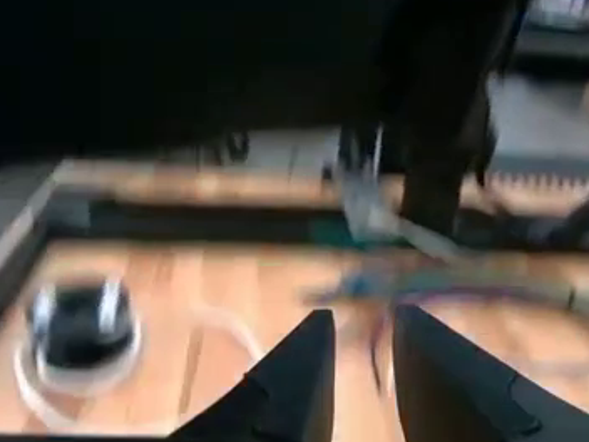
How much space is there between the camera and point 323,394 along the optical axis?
0.243ft

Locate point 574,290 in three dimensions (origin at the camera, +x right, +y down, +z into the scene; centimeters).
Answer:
(24.2, 6.0, 45.4)

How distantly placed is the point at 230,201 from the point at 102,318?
0.233 m

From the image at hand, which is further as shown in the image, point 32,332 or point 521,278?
point 521,278

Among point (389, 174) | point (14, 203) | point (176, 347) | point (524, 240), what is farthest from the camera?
point (14, 203)

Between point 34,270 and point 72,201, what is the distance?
0.319 ft

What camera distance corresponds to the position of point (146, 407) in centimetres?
33.9

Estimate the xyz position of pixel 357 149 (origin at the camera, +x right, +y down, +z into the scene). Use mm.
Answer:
(77, -86, 659)

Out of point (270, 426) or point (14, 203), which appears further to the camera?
point (14, 203)

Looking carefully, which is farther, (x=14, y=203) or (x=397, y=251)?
(x=14, y=203)

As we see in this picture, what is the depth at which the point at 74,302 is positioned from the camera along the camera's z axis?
37.7 cm

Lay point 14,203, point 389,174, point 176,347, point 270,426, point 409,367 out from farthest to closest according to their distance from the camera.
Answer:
point 14,203, point 389,174, point 176,347, point 409,367, point 270,426

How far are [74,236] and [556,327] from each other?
0.430 meters

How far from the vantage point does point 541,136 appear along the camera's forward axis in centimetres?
336.0

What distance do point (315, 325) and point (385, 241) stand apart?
0.439 metres

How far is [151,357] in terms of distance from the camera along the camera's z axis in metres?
0.380

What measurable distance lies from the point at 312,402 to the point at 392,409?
1.004ft

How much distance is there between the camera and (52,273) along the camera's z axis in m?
0.461

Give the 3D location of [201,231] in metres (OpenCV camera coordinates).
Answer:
(-0.087, 0.011, 0.516)

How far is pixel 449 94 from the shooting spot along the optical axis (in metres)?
0.080

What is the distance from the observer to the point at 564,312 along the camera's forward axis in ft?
1.493

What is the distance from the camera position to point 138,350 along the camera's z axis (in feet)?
1.258

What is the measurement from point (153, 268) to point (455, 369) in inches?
17.02
